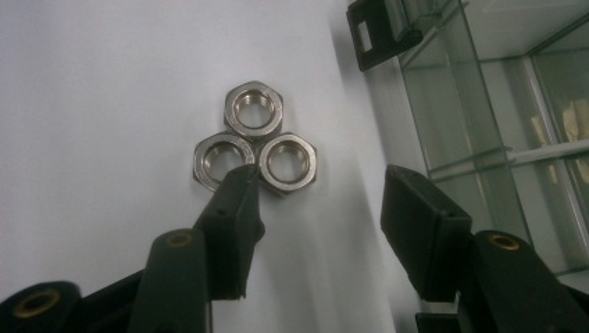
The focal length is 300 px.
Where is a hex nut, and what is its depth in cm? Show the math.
Pixel: (286, 142)
Edges: (287, 133), (287, 193)
Size in the image = 193 − 133 = 60 px
True size ≈ 2.2 cm
Depth = focal length × true size ÷ size in the image = 300 × 2.2 ÷ 60 = 11.0 cm
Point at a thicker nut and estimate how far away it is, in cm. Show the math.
Pixel: (252, 93)
Edges: (253, 82), (253, 142)
Size in the image = 142 − 82 = 60 px
True size ≈ 2.2 cm
Depth = focal length × true size ÷ size in the image = 300 × 2.2 ÷ 60 = 11.0 cm
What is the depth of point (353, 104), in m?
0.125
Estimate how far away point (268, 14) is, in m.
0.129
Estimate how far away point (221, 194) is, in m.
0.074
